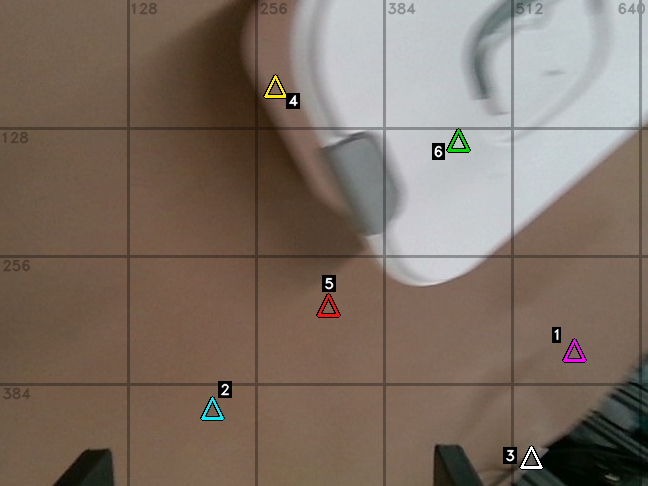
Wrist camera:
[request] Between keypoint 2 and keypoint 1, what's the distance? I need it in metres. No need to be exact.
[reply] 0.58
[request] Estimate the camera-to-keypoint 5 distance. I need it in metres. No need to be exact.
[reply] 0.55
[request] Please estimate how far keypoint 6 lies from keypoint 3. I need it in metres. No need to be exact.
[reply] 0.71
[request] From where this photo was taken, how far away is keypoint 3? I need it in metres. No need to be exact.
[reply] 0.87
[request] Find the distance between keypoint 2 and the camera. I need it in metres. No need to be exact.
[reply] 0.52
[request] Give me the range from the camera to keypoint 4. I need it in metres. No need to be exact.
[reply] 0.34
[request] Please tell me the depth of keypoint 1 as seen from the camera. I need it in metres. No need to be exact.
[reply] 0.82
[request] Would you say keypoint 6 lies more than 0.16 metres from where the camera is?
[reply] Yep
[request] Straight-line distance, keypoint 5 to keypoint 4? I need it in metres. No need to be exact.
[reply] 0.26
